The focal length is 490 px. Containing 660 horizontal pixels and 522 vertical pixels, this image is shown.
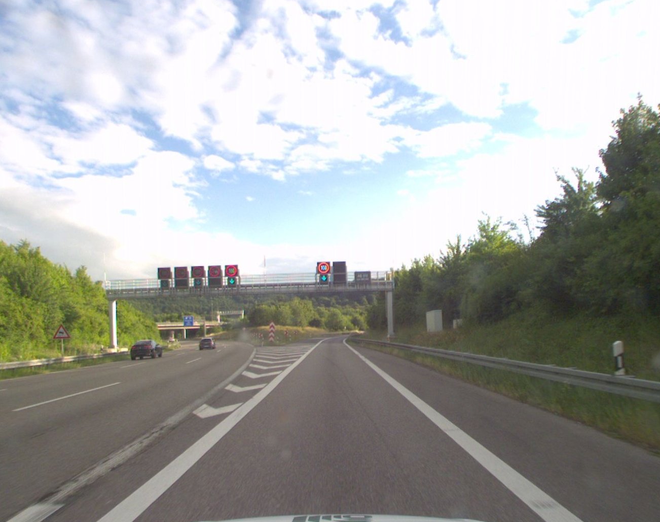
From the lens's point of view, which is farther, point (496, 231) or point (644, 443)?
point (496, 231)

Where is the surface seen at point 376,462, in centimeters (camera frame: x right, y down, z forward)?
(55, 235, 553)

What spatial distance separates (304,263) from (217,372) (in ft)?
108

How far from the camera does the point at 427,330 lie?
126 ft

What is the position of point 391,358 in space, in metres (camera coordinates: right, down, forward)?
(3.58, 5.73, 28.56)

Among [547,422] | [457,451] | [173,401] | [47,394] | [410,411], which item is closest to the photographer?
[457,451]

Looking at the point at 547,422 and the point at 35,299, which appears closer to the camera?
the point at 547,422

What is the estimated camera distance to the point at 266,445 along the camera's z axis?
6495 millimetres

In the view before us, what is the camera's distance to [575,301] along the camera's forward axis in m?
20.4

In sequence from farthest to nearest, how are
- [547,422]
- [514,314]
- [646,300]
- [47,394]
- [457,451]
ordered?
[514,314]
[646,300]
[47,394]
[547,422]
[457,451]

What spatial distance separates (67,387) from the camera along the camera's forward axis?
1593 centimetres

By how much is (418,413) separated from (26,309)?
3690 cm

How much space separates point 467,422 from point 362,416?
1865mm

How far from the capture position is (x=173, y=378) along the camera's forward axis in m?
17.3

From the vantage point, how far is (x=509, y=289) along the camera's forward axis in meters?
28.3

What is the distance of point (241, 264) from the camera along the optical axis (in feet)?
174

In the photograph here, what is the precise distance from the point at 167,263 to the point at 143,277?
317 cm

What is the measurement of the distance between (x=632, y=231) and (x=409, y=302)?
146 ft

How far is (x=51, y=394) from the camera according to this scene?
1340cm

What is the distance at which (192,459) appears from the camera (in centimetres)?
577

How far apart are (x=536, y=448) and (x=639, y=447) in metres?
1.33

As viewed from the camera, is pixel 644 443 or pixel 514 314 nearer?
pixel 644 443

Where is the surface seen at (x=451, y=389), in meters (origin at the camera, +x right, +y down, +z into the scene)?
(3.23, 3.40, 12.81)
